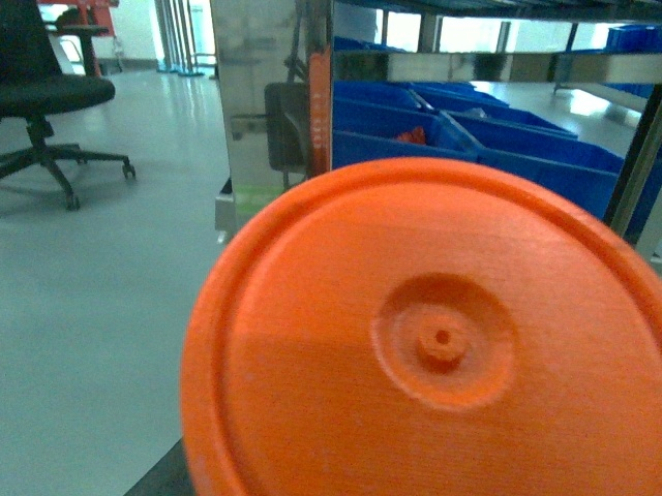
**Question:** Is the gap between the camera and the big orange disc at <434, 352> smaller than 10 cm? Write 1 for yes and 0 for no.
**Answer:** 1

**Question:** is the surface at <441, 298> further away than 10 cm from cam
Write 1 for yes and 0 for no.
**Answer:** 0

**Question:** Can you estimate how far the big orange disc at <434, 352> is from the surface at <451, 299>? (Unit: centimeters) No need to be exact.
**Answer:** roughly 1 cm

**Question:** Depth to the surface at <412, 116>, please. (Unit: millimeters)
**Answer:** Looks like 1089 mm.

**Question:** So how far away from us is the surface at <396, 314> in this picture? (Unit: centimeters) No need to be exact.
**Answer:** 7 cm.

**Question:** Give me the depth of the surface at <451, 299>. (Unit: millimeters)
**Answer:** The camera is 76 mm from the surface at <451, 299>.

